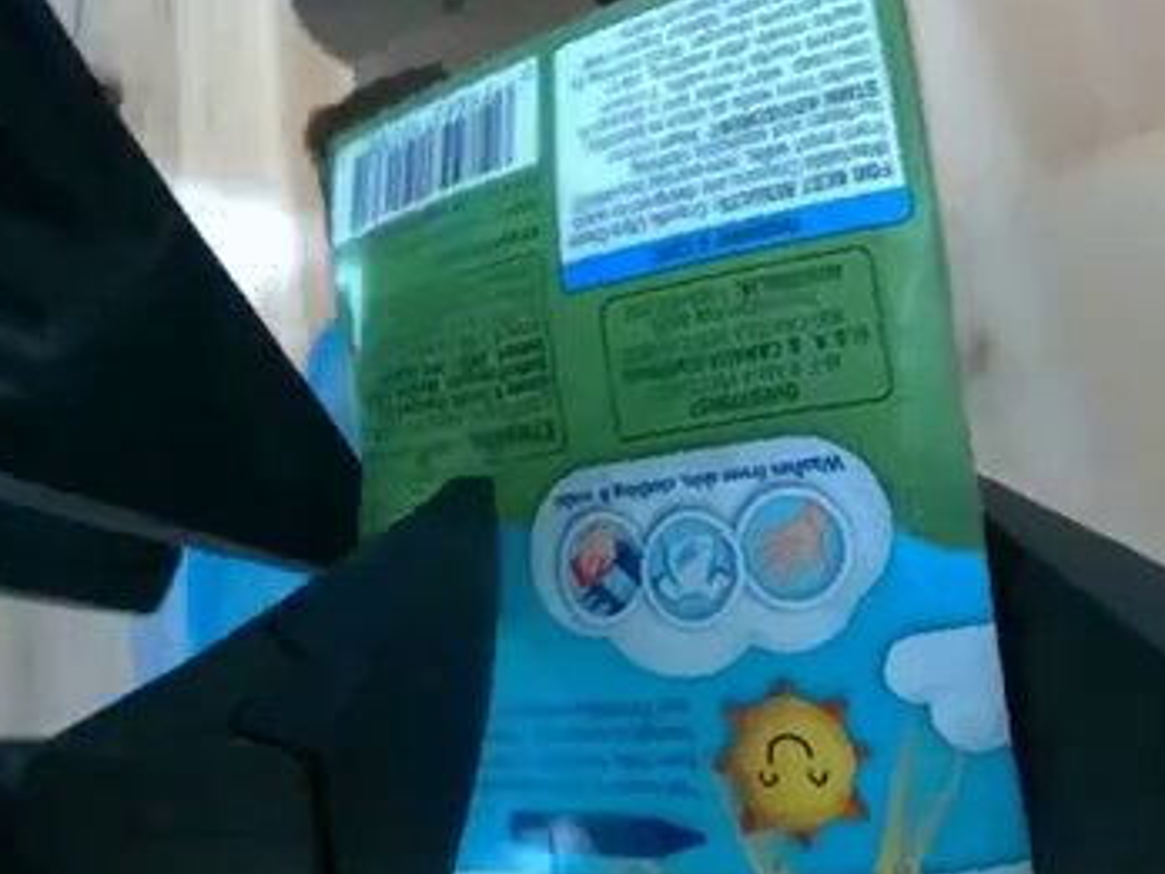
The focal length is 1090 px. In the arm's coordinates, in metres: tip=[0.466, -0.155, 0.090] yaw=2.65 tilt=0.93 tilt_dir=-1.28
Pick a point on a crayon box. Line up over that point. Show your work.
Crayon box: pixel (684, 430)
Where the gripper would land: (713, 531)
Error right in the image ≈ 0.011 m, after correcting for the viewing angle (in raw pixels, the point is left of the landing spot)
Error up in the image ≈ 0.007 m
Image right, in the arm's axes = (cos(yaw), sin(yaw)) = (cos(2.65), sin(2.65)) = (-0.882, 0.472)
Image up, in the arm's axes = (-sin(yaw), cos(yaw)) = (-0.472, -0.882)
Move = error right × image right + error up × image up = 0.011 × (-0.882, 0.472) + 0.007 × (-0.472, -0.882) = (-0.013, -0.001) m
Goal = tip + move = (0.466, -0.155) + (-0.013, -0.001) = (0.453, -0.156) m
Distance to move = √((-0.013)² + (-0.001)²) = 0.013 m
Lined up already (within 0.02 m)? 0.013 < 0.02, so yes
